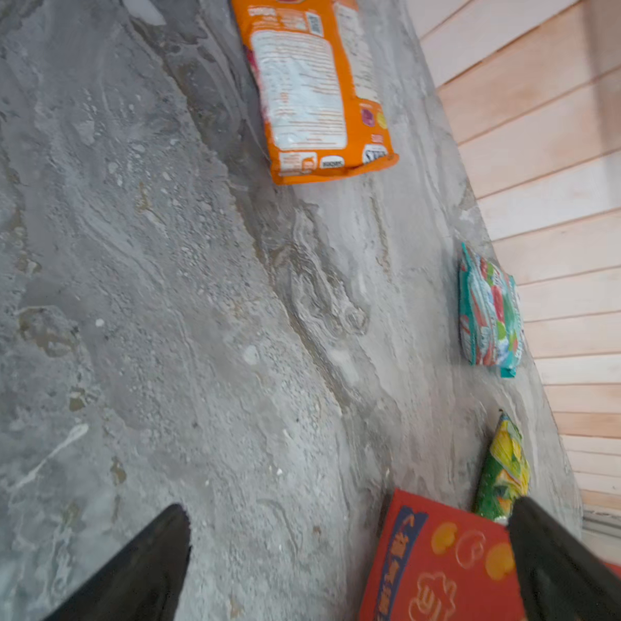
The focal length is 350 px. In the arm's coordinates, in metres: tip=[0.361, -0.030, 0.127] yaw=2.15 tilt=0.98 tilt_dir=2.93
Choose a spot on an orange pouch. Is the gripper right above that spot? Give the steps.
Orange pouch: at (301, 37)
Where the gripper would land: (173, 458)
Offset right in the image ≈ 0.046 m
Offset up in the image ≈ 0.234 m
Image right, in the arm's axes = (cos(yaw), sin(yaw)) = (cos(2.15), sin(2.15)) = (-0.547, 0.837)
Image up, in the arm's axes = (-sin(yaw), cos(yaw)) = (-0.837, -0.547)
Move = offset right × image right + offset up × image up = 0.046 × (-0.547, 0.837) + 0.234 × (-0.837, -0.547) = (-0.221, -0.089) m
New position = tip + move = (0.361, -0.030) + (-0.221, -0.089) = (0.140, -0.119) m
Distance to move = √((-0.221)² + (-0.089)²) = 0.238 m
Lined up (within 0.02 m)? 0.238 ≥ 0.02, so no
